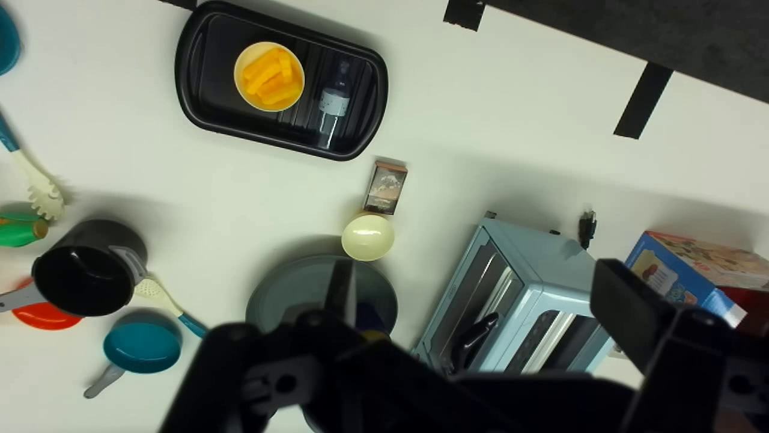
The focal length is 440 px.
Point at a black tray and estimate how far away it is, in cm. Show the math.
Position in the image: (206, 73)
Edge pixels: (175, 54), (383, 115)
Apparent size = sqrt((383 - 175)^2 + (115 - 54)^2) = 217 px
Physical size ≈ 25.7 cm
Depth = focal length * physical size / apparent size = 440 * 25.7 / 217 = 52.1 cm
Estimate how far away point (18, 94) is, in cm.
52.7
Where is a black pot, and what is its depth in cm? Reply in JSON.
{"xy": [85, 276], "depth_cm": 63.4}
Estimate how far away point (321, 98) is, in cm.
56.9
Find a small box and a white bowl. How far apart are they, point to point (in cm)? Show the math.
Small box: pixel (386, 188), depth ≈ 65.8 cm
White bowl: pixel (252, 53), depth ≈ 53.1 cm
Offset across the image ≈ 22.3 cm
Depth offset = 65.8 - 53.1 = 12.7 cm
Total distance = sqrt(offset across the image^2 + depth offset^2) = sqrt(22.3^2 + 12.7^2) = 25.7 cm
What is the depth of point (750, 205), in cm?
82.2
